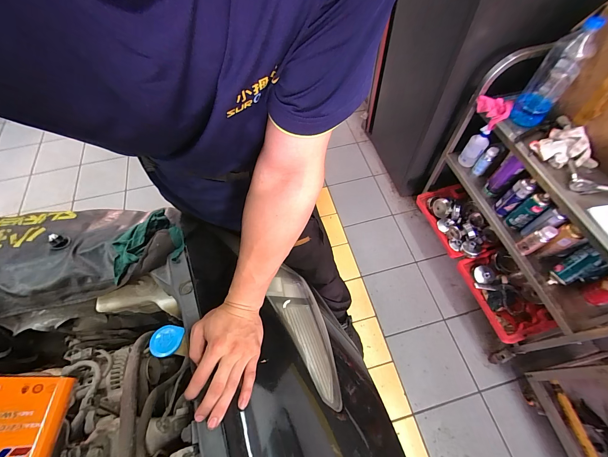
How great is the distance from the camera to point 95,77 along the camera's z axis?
21.9cm

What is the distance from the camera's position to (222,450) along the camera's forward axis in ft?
1.315

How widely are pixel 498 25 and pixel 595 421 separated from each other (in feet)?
4.959

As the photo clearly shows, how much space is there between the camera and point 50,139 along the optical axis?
2.050 m

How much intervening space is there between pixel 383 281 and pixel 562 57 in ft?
3.530

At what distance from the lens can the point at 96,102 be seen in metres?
0.241

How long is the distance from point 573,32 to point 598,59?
0.105 meters

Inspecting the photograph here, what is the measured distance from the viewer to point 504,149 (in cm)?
116.8

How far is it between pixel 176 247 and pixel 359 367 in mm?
501

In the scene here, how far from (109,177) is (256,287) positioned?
75.53 inches

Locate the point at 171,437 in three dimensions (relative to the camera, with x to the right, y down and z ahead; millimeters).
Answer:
(-270, 428, 592)

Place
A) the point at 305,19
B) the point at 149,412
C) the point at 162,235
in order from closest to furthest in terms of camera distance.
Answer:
1. the point at 305,19
2. the point at 149,412
3. the point at 162,235

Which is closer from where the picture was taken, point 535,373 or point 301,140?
point 301,140

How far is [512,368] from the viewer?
4.040ft

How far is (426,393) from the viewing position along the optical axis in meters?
1.213

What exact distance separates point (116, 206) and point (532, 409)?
236.4 centimetres

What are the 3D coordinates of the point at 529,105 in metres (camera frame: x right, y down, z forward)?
(0.764, -0.414, 0.937)

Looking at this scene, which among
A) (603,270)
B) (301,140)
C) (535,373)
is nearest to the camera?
(301,140)

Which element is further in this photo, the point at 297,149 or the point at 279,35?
the point at 297,149

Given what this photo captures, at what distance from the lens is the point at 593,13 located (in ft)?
2.555

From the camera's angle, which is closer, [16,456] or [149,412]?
[16,456]

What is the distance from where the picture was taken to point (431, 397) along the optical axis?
1.207 metres

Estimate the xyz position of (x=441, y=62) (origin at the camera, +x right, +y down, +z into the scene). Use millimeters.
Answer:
(497, -597, 1009)
